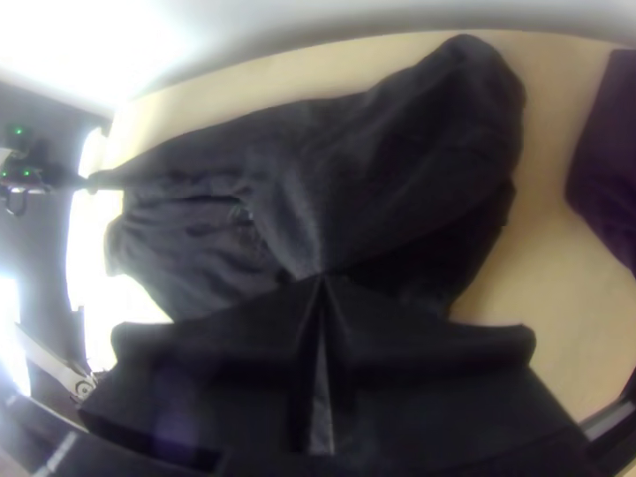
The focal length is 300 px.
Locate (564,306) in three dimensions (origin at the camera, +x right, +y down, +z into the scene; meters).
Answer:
(0.189, 0.060, 0.173)

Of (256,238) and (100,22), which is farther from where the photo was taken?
(100,22)

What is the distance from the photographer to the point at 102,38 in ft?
1.54

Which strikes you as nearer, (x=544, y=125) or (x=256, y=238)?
(x=544, y=125)

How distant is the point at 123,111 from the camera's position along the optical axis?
2.049 ft

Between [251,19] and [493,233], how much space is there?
1.604 feet

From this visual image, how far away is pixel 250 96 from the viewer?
358 millimetres

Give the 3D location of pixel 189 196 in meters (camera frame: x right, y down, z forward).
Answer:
(-0.162, -0.050, 0.355)

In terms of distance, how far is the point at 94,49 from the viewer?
52.0cm

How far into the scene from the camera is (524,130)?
0.19 metres

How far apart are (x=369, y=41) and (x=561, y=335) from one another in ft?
1.11

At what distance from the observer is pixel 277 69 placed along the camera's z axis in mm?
338

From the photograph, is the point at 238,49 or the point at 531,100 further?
the point at 238,49

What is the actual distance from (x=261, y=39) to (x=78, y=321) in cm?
92.7

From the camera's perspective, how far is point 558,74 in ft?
0.57

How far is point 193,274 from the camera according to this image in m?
0.38

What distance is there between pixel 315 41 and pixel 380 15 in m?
0.14
